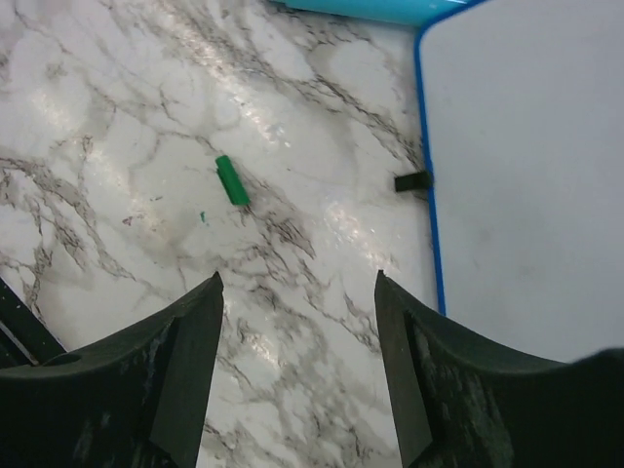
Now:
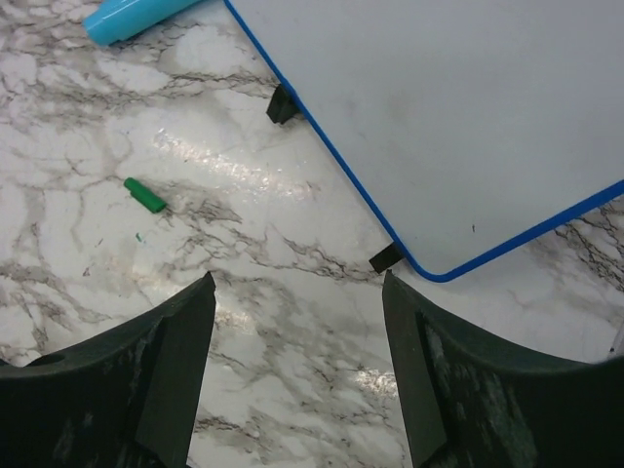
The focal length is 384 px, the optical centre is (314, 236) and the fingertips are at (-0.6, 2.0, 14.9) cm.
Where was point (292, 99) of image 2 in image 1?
[427, 186]
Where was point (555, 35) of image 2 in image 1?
out of view
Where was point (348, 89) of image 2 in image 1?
[489, 221]
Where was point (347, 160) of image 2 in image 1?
[445, 269]
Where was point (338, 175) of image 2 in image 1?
[420, 264]
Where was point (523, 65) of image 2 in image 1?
out of view
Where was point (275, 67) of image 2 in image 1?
[427, 149]
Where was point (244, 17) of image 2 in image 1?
[425, 79]
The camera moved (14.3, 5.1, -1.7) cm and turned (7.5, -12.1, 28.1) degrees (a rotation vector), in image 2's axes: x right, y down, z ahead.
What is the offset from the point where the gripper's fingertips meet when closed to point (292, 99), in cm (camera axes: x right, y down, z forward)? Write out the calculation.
Match in image 1: (427, 186)
Lens distortion: small
With the camera's turn undone = (427, 186) rotated by (-7.5, 12.1, -28.1) degrees = (488, 162)
Shift in x = 488 − 292 = 196 px
Pixels from centre = 488 − 314 = 174 px
Depth = (focal length × move right − pixels from centre × move ahead) ÷ shift = (384 × 14.3 − 174 × (-1.7)) ÷ 196 = (5491.2 − (-295.8)) ÷ 196 = 5787 ÷ 196 = 29.5 cm
Right of the camera = (x − centre x) × depth ÷ focal length = (292 − 314) × 29.5 ÷ 384 = -1.7 cm
Down from the camera = (y − centre y) × depth ÷ focal length = (99 − 236) × 29.5 ÷ 384 = -10.5 cm
Offset = (right, down, depth) − fingertips = (-1.7, -10.5, 29.5) − (-0.6, 2.0, 14.9) = (-1.1, -12.5, 14.6) cm
Between the fingers? no
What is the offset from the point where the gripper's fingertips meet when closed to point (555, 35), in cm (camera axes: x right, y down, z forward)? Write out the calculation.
Match in image 1: out of view, so can't triangulate
Depth by eye ≈ 16.6 cm
Right of the camera ≈ 10.6 cm
Down from the camera ≈ -8.8 cm
Offset = (right, down, depth) − fingertips = (10.6, -8.8, 16.6) − (-0.6, 2.0, 14.9) = (11.2, -10.8, 1.7) cm
Between the fingers? no
